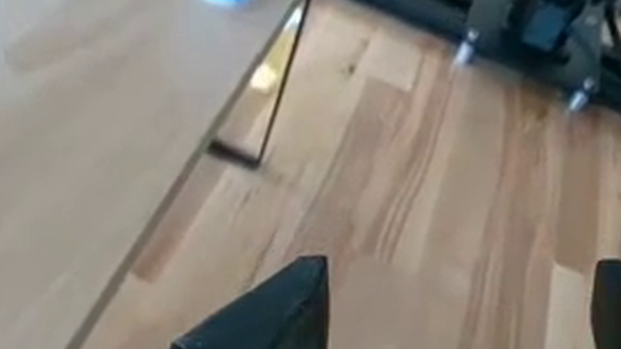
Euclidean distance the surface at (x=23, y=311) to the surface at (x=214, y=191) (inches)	9.6
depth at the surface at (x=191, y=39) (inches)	12.5
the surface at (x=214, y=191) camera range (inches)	18.1
